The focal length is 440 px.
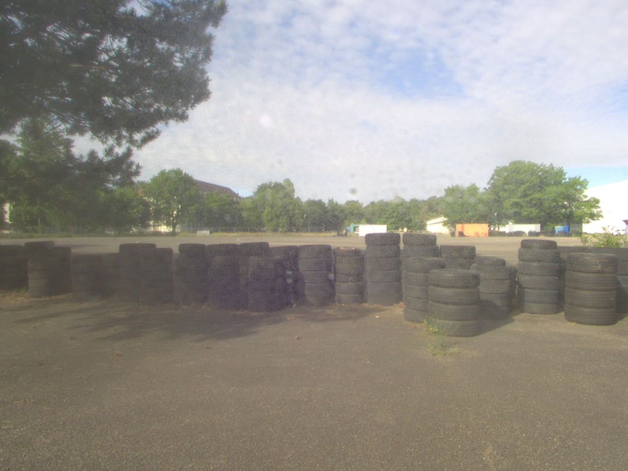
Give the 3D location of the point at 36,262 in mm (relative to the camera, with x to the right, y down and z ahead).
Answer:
(-6094, 574, 9817)

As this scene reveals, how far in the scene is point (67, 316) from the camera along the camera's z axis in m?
7.52

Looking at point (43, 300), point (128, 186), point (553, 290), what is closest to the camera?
point (553, 290)

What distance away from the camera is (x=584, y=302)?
6652 millimetres

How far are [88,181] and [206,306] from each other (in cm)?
575

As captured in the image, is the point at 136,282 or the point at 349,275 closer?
the point at 349,275

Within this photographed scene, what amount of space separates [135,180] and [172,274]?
4.48 meters

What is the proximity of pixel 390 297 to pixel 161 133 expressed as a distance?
747 centimetres

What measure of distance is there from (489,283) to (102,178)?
10.1 m

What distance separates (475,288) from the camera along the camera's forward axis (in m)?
5.86

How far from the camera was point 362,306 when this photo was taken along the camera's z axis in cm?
822

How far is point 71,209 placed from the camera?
444 inches

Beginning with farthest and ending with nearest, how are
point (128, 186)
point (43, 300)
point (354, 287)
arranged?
point (128, 186) → point (43, 300) → point (354, 287)

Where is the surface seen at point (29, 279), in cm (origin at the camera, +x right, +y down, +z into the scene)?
(-627, 94, 986)

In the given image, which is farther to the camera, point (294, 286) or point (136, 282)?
point (136, 282)

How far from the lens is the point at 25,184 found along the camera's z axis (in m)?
12.6

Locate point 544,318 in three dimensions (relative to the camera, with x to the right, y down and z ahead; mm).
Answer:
(3731, 1283, 7151)

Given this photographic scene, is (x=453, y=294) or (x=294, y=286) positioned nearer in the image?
(x=453, y=294)

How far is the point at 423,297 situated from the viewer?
6593 mm

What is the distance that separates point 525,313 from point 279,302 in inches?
166

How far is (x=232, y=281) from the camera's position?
8.74m

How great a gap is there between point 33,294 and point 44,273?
1.63 ft

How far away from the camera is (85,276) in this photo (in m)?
9.34
